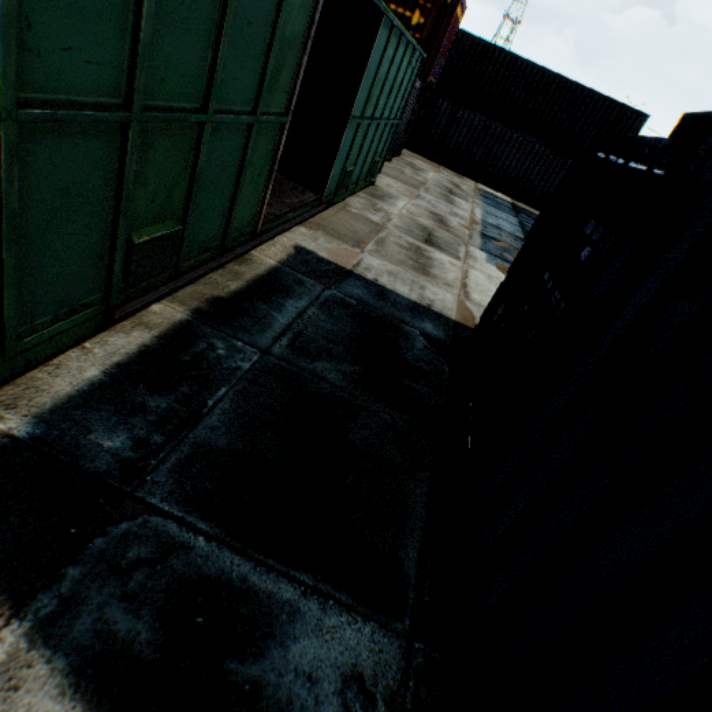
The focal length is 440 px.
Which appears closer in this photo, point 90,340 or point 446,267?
point 90,340

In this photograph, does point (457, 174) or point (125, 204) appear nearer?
point (125, 204)

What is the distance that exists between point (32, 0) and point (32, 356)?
2.10 metres

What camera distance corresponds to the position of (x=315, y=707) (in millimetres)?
2305

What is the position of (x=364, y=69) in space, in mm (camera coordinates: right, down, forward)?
(146, -4595, 6661)

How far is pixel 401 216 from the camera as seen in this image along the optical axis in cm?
1069

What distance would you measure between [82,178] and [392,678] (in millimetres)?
3458

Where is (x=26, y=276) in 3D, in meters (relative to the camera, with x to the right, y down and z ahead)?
(-2.00, -0.50, 2.72)

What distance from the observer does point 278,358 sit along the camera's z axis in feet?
14.4

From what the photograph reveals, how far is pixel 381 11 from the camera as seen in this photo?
20.2 feet

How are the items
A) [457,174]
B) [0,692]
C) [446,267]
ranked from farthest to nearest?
1. [457,174]
2. [446,267]
3. [0,692]

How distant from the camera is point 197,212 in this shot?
164 inches

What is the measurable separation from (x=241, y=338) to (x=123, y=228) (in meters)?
1.53

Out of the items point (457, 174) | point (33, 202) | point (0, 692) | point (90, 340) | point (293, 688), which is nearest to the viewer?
point (0, 692)

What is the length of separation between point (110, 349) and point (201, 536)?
184 cm

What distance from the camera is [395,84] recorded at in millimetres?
9145

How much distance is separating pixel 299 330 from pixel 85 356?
6.81ft

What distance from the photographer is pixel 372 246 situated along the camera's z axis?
809 cm

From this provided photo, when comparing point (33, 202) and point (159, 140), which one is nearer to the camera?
point (33, 202)

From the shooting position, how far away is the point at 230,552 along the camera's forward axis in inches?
108

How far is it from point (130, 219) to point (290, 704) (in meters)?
3.25

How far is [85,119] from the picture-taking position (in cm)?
247

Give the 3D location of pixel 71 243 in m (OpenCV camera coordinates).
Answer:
(-1.87, -0.75, 2.92)
